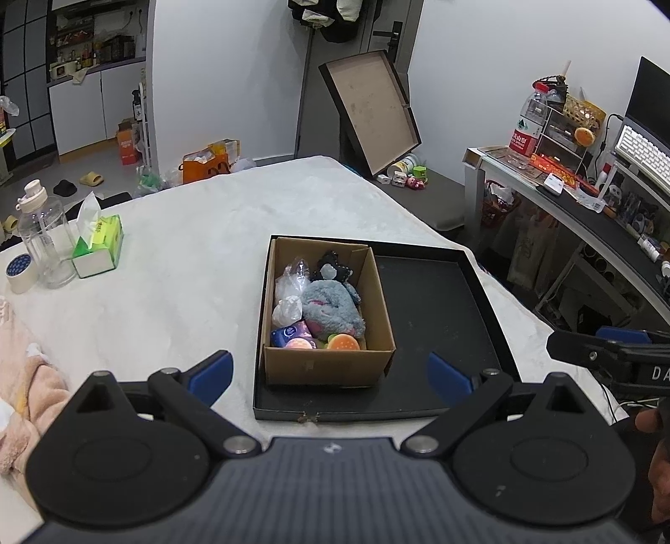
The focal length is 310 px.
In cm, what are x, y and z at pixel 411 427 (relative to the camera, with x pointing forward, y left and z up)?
(38.3, -11.2, -20.4)

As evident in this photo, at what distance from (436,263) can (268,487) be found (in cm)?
65.8

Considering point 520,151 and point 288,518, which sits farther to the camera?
point 520,151

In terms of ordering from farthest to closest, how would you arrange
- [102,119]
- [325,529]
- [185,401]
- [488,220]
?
[102,119]
[488,220]
[185,401]
[325,529]

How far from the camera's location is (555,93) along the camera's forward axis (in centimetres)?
62.0

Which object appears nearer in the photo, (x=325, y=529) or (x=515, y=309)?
(x=325, y=529)

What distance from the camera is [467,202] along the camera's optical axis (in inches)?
30.96

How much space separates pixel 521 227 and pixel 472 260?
1.265 ft

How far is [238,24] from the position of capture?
1.180 m

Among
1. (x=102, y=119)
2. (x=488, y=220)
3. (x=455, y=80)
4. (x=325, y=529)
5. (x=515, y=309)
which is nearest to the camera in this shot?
(x=325, y=529)

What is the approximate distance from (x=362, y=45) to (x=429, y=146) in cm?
66.3

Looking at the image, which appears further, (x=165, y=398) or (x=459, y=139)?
(x=459, y=139)

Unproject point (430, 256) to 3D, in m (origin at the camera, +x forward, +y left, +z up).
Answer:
(0.647, -0.217, 0.048)

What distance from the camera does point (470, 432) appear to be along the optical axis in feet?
0.210

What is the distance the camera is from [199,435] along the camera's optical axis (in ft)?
0.203

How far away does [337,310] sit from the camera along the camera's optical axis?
43.2 cm

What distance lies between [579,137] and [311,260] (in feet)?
2.653

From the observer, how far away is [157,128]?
132.6 centimetres

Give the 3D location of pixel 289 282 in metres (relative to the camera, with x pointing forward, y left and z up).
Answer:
(0.471, 0.062, -0.006)

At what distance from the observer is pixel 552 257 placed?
798mm

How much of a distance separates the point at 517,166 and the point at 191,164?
4.480 feet

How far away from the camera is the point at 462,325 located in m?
0.535

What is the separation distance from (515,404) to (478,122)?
1.207 metres
